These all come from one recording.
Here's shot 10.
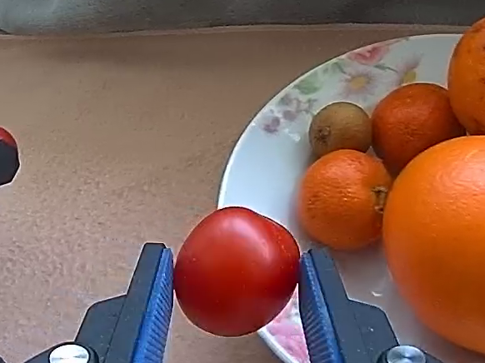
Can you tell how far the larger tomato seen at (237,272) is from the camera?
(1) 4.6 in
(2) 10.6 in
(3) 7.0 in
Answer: (1)
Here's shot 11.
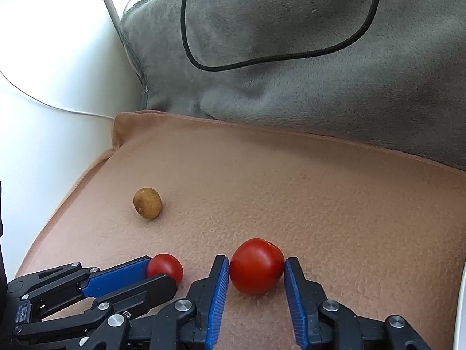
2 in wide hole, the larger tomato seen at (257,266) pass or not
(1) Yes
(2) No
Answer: (1)
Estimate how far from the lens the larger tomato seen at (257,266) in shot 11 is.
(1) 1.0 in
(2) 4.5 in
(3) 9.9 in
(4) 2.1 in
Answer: (2)
